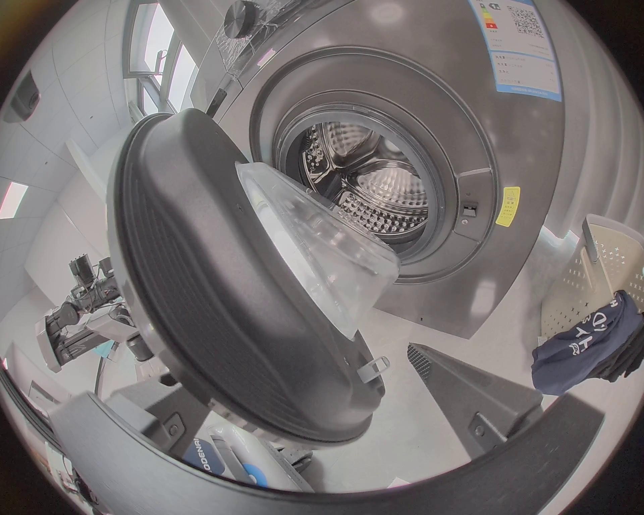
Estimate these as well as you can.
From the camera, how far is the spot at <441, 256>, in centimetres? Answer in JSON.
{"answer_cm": 26.0}
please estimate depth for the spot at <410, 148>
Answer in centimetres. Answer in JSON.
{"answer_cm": 16.8}
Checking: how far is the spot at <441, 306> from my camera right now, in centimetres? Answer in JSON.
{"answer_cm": 35.9}
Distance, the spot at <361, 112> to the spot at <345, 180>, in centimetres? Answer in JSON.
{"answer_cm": 47.8}
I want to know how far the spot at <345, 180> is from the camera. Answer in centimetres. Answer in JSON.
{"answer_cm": 62.5}
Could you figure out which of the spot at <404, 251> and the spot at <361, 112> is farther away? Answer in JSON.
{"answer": "spot at <404, 251>"}
